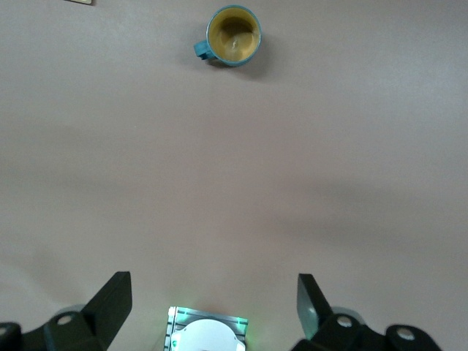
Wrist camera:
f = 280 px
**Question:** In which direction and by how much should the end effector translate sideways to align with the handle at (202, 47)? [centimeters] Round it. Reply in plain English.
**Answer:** The left/right gap between the gripper fingers and the handle at (202, 47) measures 4 centimeters to the left.

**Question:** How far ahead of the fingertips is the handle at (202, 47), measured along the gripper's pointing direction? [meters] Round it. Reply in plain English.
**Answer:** Only counting the approach direction, the handle at (202, 47) is forward of the fingertip plane by 0.32 meters.

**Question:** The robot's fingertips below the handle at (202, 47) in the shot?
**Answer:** Yes.

